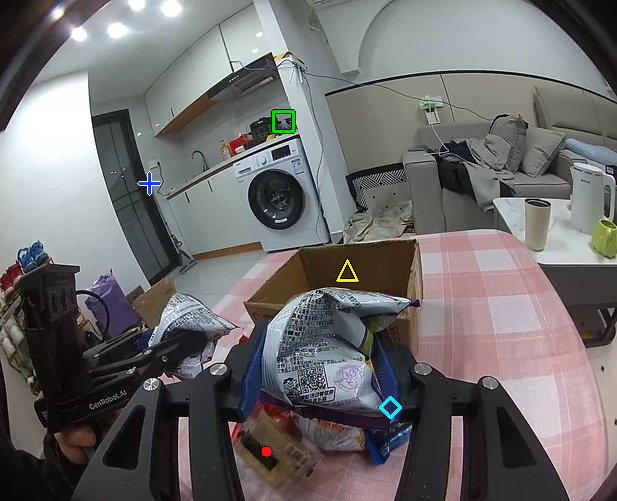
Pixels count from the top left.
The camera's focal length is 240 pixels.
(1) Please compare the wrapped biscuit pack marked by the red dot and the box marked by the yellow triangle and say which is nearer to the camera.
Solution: It looks like the wrapped biscuit pack is nearer.
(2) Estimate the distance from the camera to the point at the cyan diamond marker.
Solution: Looks like 0.2 ft.
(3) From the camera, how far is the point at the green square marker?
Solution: 7.4 ft or so.
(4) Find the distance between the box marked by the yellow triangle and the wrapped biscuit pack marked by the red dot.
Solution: About 1.1 ft apart.
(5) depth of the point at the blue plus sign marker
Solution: Around 8.0 ft.
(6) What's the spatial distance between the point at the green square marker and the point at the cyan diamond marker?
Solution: I get 9.1 ft.
